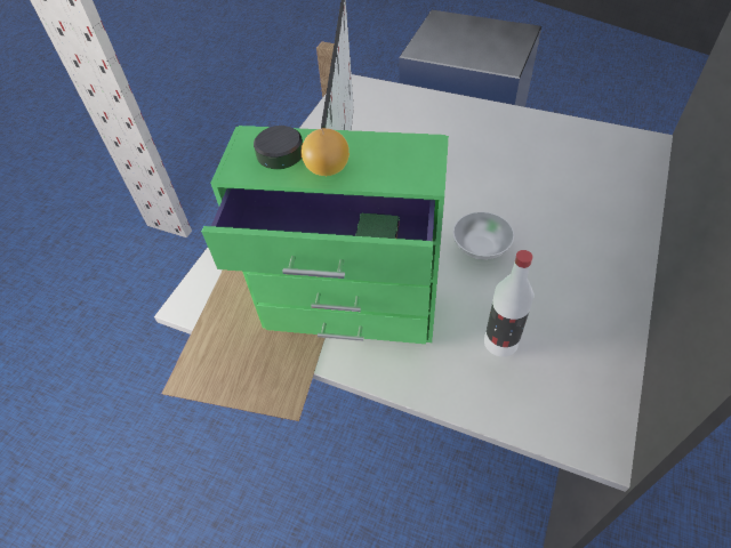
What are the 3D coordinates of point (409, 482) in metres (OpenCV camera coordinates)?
(0.155, 0.735, 1.946)

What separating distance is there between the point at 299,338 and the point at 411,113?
0.901 meters

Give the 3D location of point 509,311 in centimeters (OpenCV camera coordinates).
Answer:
(28.5, 7.3, 108.9)

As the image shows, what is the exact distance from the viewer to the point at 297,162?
38.09 inches

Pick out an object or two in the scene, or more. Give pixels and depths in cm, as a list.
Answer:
- bottle [509, 308]: 108.4 cm
- can [278, 147]: 94.0 cm
- bowl [483, 235]: 144.5 cm

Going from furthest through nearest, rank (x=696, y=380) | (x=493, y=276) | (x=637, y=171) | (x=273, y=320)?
(x=637, y=171) > (x=493, y=276) > (x=273, y=320) > (x=696, y=380)

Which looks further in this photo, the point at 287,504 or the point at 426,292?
the point at 287,504

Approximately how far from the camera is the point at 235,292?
53.93 inches

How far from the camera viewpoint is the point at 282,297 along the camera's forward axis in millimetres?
1168

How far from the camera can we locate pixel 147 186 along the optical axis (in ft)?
8.269

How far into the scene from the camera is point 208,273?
141.7 centimetres

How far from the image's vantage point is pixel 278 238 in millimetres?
878

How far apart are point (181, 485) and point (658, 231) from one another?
1753mm

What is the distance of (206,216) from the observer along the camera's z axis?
2826 millimetres

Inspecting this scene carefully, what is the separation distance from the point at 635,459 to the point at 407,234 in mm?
615

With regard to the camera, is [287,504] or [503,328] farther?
[287,504]

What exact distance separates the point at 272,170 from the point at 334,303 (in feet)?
1.077

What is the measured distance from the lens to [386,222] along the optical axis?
3.225 ft
